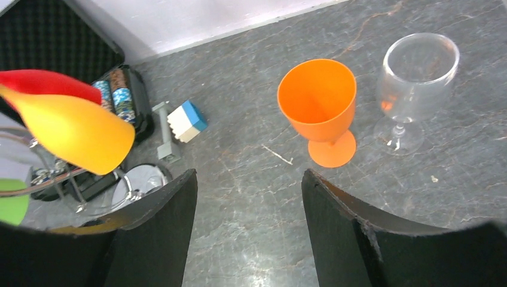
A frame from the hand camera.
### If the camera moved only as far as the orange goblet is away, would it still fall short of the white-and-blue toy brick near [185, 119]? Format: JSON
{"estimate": "yes"}

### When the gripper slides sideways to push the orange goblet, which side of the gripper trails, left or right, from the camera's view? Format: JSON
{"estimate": "left"}

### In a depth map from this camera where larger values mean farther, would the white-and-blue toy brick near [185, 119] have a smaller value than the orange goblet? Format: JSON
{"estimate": "no"}

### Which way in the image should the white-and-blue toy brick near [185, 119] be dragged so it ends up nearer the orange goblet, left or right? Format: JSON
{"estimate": "right"}

